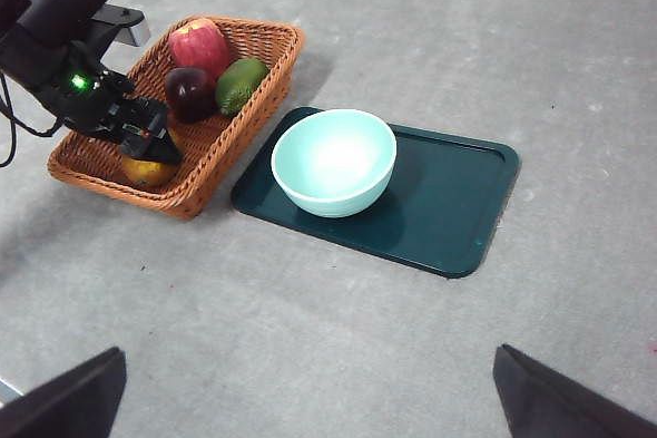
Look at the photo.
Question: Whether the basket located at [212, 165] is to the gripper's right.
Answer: Nope

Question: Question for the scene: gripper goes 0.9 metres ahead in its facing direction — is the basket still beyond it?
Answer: Nope

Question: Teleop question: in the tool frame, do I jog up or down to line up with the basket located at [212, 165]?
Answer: Down

